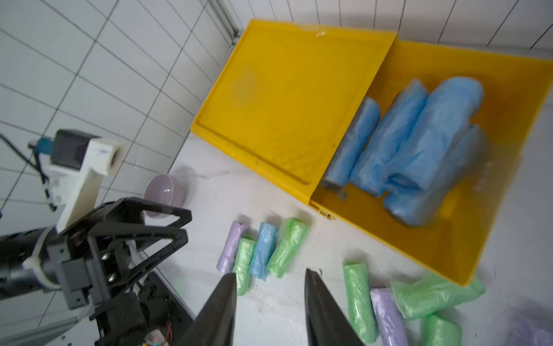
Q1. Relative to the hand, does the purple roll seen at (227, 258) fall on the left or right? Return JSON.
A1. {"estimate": "left"}

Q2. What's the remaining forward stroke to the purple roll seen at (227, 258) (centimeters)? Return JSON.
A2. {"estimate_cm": 23.6}

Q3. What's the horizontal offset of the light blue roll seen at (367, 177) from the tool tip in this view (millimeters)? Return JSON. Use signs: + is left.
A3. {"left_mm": -99}

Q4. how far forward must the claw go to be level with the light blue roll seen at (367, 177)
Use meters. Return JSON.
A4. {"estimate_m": 0.115}

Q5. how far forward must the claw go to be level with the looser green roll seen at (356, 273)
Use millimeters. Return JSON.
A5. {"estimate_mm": 157}

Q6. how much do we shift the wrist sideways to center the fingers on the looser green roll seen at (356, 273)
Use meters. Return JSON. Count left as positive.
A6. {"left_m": -0.141}

